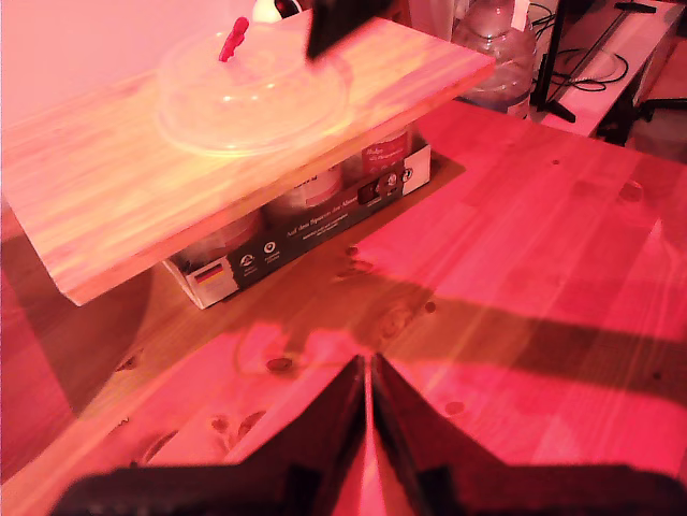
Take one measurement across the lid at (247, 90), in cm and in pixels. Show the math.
Physical size ≈ 18.3 cm
Endpoints: (159, 112), (337, 69)
Size in the image = √((337 - 159)² + (112 - 69)²) = 183 px
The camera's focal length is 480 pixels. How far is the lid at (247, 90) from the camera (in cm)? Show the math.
Distance = focal length × physical size / size in the image = 480 × 18.3 / 183 = 48.0 cm
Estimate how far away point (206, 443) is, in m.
0.39
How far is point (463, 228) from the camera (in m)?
0.54
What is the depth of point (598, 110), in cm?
127.1
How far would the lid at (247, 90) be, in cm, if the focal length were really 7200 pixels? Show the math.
Distance = focal length × physical size / size in the image = 7200 × 18.3 / 183 = 720.0 cm
